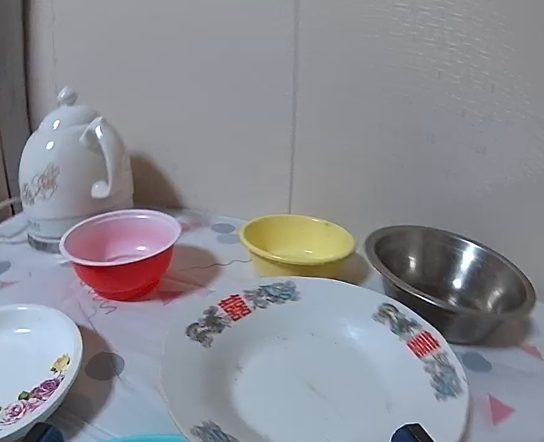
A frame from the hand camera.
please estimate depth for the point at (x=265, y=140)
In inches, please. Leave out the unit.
19.3
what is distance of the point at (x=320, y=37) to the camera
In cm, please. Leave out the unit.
42.3
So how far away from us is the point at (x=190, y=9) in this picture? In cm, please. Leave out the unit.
45.5
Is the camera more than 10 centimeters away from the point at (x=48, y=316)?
Yes
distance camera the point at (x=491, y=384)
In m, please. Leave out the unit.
0.258
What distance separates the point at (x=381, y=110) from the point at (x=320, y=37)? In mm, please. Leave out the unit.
109
